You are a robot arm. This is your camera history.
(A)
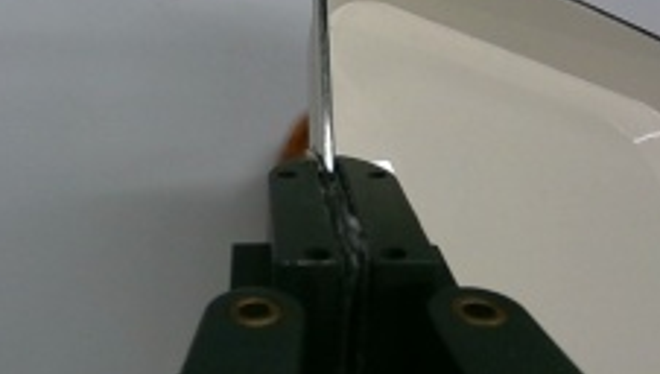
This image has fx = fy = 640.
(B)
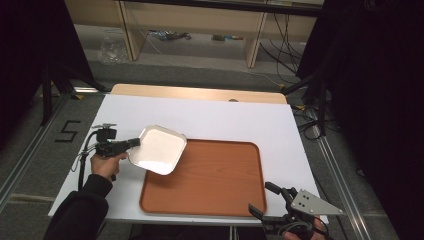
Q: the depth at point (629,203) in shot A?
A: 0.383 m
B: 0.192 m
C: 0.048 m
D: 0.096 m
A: B: 0.192 m
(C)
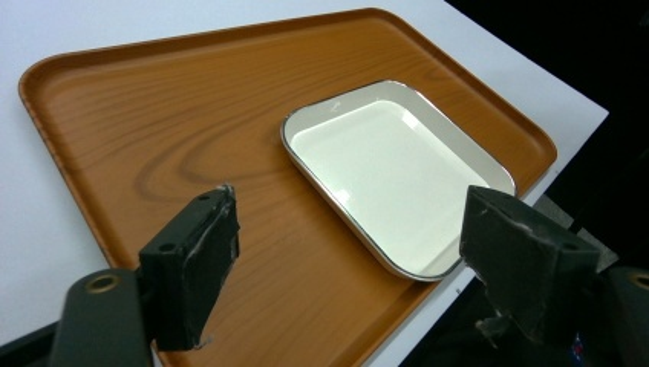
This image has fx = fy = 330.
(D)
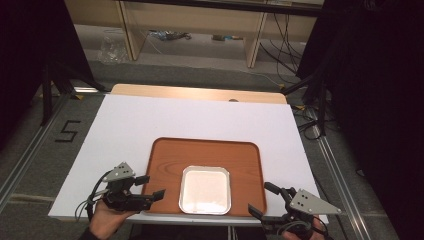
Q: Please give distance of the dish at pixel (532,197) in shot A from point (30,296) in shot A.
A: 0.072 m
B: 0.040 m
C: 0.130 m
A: C: 0.130 m
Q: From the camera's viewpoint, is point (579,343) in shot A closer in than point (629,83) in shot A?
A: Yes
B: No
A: A: Yes
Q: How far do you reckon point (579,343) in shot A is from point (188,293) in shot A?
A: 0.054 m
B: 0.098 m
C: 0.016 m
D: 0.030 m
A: B: 0.098 m
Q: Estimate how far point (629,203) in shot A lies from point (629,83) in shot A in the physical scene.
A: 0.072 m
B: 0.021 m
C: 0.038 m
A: C: 0.038 m
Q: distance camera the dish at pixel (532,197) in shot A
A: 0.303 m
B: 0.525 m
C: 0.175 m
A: C: 0.175 m
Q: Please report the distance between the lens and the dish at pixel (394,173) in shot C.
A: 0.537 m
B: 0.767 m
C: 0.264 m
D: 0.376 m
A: C: 0.264 m
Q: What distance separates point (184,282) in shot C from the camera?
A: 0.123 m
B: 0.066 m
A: B: 0.066 m
